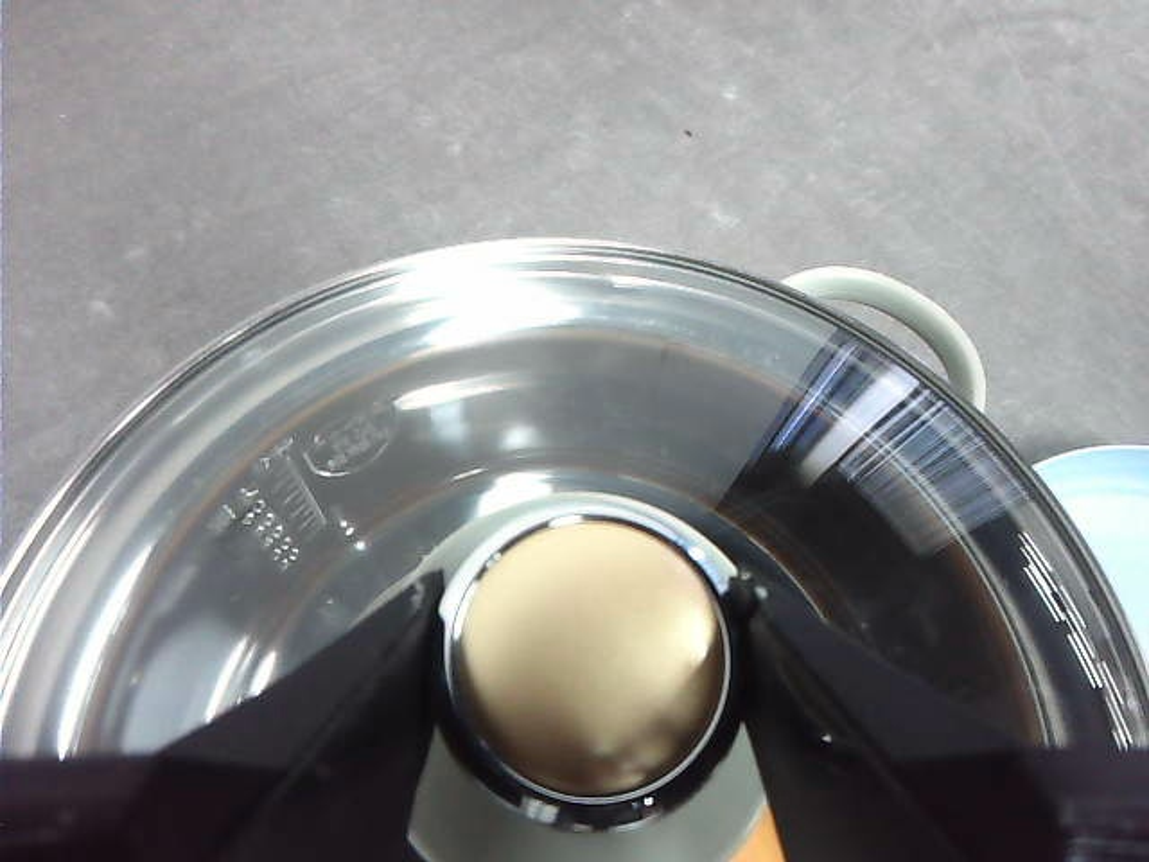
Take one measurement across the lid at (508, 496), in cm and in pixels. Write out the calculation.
True span ≈ 22.3 cm
Edges: (52, 501), (1043, 491)
Span in the image = √((1043 − 52)² + (501 − 491)²) = 991 px
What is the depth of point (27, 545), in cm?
17.4
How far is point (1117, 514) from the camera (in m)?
0.341
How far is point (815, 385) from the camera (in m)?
0.207
